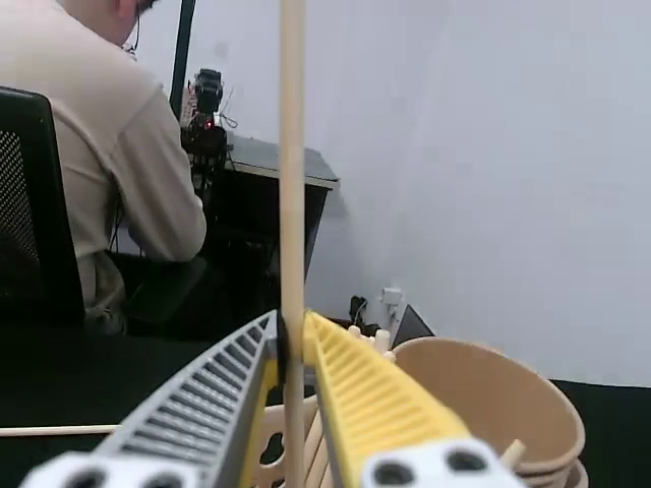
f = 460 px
### What is the depth value of the spot at <345, 117> (feet)?
5.5 feet.

### distance the spot at <345, 117> and the spot at <449, 155>
(Unit: feet)
1.5 feet.

### What is the distance between the camera and the spot at <449, 155> (feet)?
4.4 feet.

### What's the range from the camera to the spot at <413, 27> (feet)?
5.0 feet.

